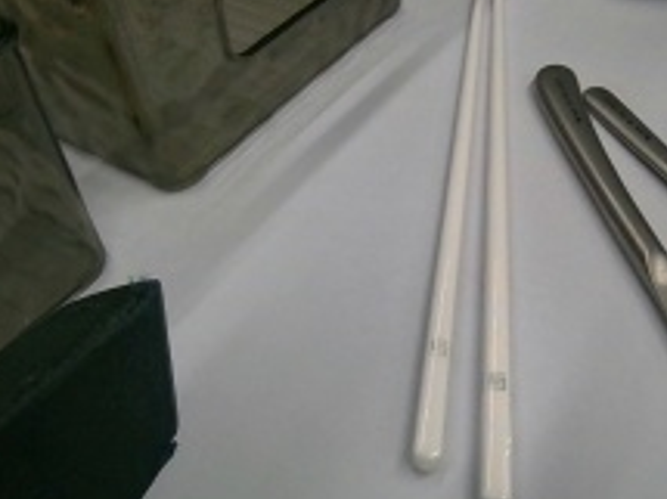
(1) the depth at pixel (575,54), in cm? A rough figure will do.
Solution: 28cm.
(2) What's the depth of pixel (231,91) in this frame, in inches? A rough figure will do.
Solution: 9in.
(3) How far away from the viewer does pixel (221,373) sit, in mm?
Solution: 188mm.
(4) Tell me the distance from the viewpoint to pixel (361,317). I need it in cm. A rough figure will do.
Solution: 20cm.
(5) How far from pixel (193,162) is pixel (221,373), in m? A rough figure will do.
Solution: 0.08m.
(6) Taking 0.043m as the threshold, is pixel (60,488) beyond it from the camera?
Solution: Yes.
